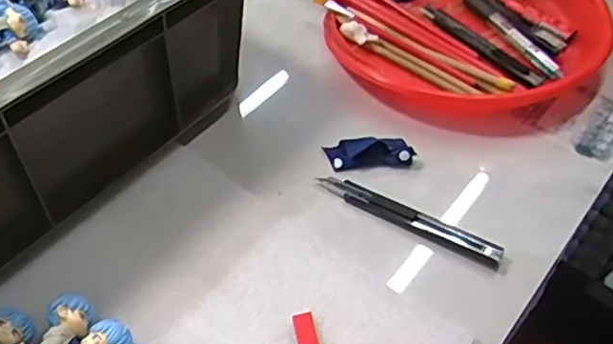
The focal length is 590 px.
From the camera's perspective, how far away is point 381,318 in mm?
374

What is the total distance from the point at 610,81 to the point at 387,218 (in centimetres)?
25.5

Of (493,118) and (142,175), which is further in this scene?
(493,118)

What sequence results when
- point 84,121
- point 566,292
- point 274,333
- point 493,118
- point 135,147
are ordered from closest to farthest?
1. point 274,333
2. point 84,121
3. point 135,147
4. point 493,118
5. point 566,292

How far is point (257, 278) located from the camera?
0.387 m

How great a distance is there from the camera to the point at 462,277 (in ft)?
1.320

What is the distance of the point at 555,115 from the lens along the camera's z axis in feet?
1.654

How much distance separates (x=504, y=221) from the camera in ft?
1.425

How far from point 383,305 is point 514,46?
0.290 meters

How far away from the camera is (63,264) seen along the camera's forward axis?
38.9 centimetres

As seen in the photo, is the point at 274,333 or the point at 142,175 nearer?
the point at 274,333

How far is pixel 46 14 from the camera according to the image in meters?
0.517

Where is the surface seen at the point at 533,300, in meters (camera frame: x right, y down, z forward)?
(0.154, 0.089, 0.402)

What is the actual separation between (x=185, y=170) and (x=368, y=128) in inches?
6.07

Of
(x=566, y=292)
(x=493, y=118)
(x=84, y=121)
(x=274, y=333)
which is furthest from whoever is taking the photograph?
(x=566, y=292)

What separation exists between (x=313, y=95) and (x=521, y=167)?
179 mm

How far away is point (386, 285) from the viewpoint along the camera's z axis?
39.0 centimetres

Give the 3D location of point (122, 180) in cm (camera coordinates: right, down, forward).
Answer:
(-14.0, 0.7, 44.2)

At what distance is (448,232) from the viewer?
16.41 inches

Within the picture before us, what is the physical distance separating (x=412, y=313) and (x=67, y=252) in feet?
0.781

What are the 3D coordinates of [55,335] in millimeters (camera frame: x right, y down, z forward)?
(-146, 95, 326)

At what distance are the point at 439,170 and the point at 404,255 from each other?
8.8cm

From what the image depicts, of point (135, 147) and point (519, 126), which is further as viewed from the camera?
point (519, 126)
